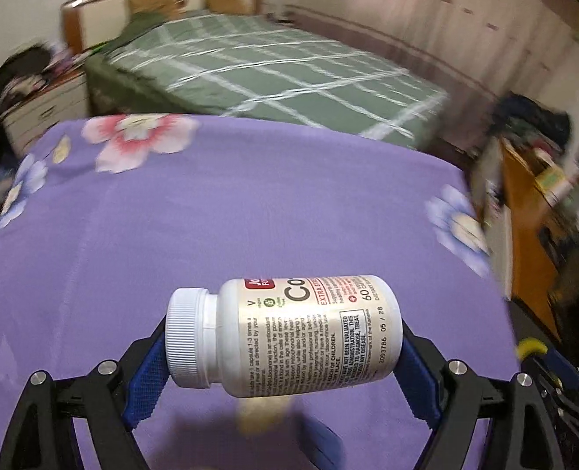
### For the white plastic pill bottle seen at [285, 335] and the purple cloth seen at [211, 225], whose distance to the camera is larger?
purple cloth

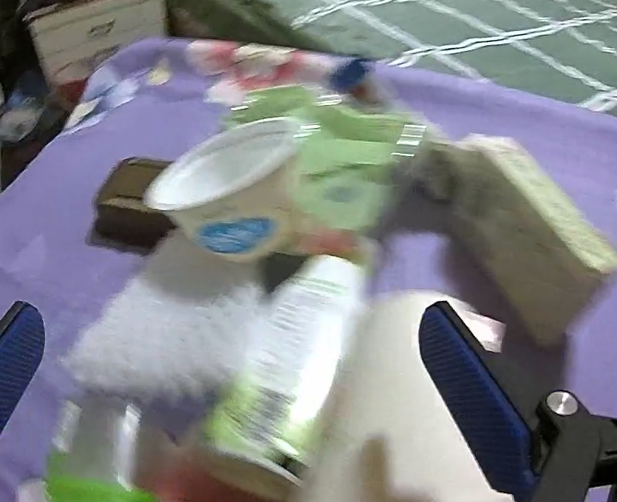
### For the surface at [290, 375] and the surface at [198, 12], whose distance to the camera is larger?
surface at [198, 12]

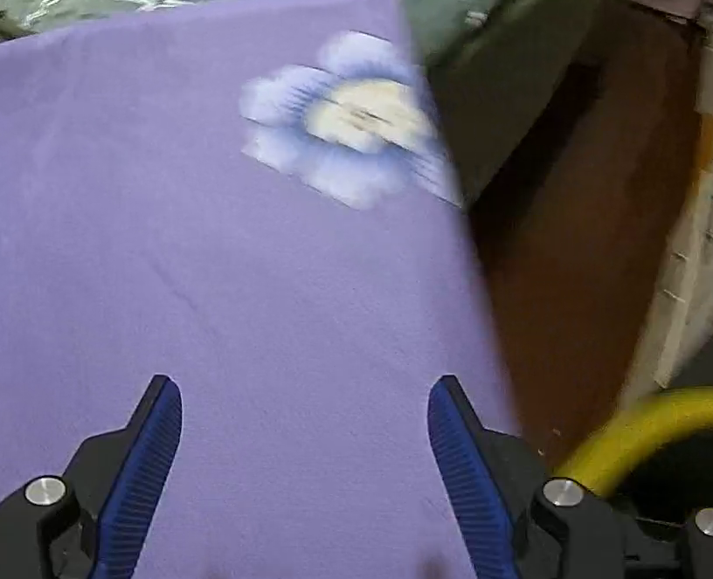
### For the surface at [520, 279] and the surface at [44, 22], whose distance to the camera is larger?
surface at [520, 279]

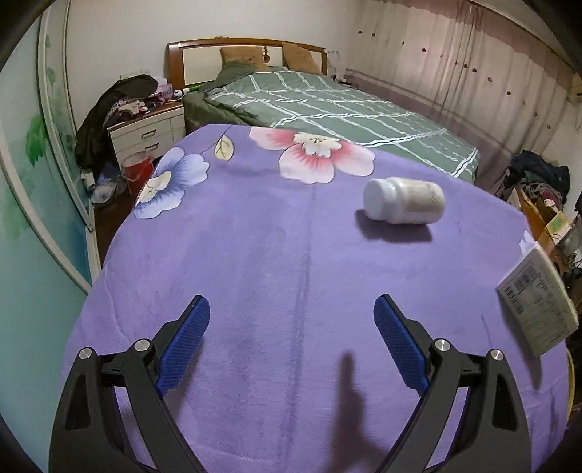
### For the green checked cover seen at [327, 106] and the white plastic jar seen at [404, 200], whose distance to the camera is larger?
green checked cover

